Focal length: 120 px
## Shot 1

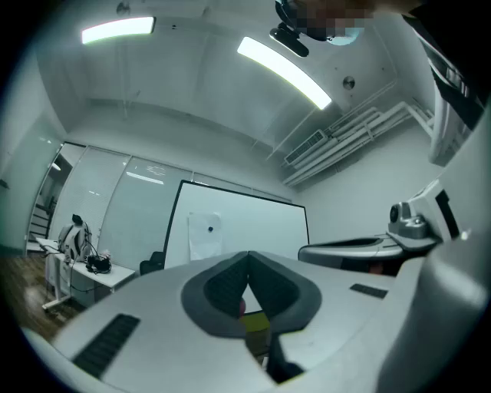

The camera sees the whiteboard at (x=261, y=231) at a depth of 85 cm.
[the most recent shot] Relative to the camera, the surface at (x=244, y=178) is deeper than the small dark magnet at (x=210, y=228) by 153 cm.
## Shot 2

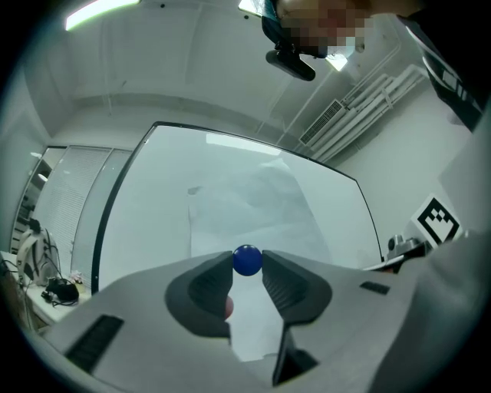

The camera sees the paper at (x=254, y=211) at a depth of 26 cm.
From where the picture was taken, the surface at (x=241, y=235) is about 23 cm away.
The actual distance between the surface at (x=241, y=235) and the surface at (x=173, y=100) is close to 229 cm.
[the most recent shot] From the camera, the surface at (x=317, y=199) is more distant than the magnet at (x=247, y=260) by 26 cm.
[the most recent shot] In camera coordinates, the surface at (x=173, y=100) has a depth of 135 cm.
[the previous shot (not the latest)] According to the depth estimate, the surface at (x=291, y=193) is 276 cm from the camera.
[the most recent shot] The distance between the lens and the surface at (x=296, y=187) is 36 cm.
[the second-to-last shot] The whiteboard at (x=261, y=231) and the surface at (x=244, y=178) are 153 cm apart.
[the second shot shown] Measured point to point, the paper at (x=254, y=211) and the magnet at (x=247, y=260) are 16 cm apart.
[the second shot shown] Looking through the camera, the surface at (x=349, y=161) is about 172 cm away.
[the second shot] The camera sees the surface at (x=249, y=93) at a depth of 141 cm.
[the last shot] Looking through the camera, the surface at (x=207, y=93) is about 136 cm away.
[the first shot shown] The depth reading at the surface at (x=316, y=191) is 245 cm.
